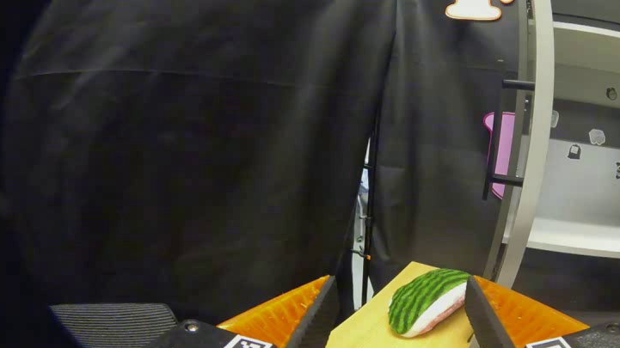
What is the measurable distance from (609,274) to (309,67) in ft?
3.004

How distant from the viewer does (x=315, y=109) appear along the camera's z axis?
23.15 inches

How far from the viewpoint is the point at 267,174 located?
0.549 meters

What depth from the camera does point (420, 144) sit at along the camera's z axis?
2.522 ft

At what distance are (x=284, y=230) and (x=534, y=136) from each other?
537 millimetres

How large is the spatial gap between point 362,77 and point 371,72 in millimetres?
40

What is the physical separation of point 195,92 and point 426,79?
638 millimetres

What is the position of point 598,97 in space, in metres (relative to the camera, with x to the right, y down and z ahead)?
(0.663, -0.214, 0.357)

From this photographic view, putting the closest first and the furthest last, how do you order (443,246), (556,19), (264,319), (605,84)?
(264,319), (605,84), (556,19), (443,246)

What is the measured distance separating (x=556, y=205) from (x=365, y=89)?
617 mm

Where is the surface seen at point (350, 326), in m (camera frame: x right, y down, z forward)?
(0.062, 0.407, 0.554)

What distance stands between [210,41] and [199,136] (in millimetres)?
181

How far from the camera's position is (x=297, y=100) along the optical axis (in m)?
0.555

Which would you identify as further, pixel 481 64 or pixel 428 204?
pixel 428 204

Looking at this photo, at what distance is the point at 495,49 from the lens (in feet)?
1.824

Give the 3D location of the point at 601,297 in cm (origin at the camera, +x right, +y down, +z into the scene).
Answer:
(54.8, 31.9, 26.2)

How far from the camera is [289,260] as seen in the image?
63.2cm

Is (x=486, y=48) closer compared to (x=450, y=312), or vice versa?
(x=450, y=312)

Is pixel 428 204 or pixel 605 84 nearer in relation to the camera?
pixel 605 84

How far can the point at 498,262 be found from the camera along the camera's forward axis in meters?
0.363

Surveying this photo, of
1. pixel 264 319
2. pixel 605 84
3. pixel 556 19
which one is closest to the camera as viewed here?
pixel 264 319

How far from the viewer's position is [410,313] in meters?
0.493

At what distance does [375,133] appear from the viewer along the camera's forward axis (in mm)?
779
